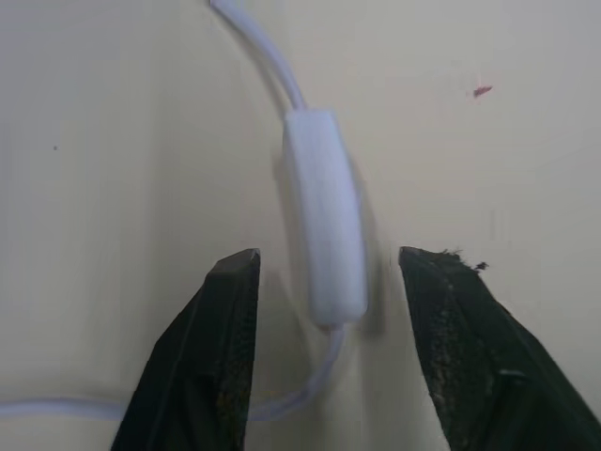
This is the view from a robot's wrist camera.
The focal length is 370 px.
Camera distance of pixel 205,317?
About 7.1 centimeters
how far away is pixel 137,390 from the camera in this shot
About 6.1 centimeters
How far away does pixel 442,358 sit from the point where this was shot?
About 7.5 centimeters
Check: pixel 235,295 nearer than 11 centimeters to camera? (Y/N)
Y
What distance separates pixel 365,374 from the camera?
About 10.7 centimeters
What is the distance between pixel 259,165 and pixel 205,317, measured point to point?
About 6.5 centimeters
